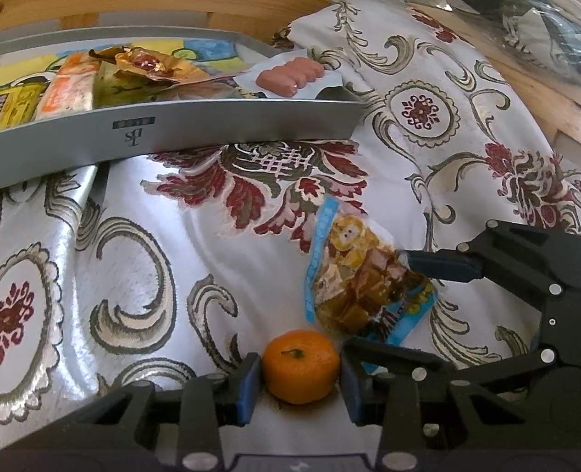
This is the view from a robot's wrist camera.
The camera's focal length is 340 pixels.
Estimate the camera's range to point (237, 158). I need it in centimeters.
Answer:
Roughly 20.9 cm from the viewpoint.
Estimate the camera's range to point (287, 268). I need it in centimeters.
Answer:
Roughly 18.1 cm from the viewpoint.
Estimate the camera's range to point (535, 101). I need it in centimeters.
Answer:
Roughly 38.5 cm from the viewpoint.
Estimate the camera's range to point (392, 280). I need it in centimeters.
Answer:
Roughly 18.0 cm from the viewpoint.
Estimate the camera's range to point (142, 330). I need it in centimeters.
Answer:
Roughly 12.6 cm from the viewpoint.
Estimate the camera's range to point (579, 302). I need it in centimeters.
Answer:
Roughly 12.3 cm from the viewpoint.
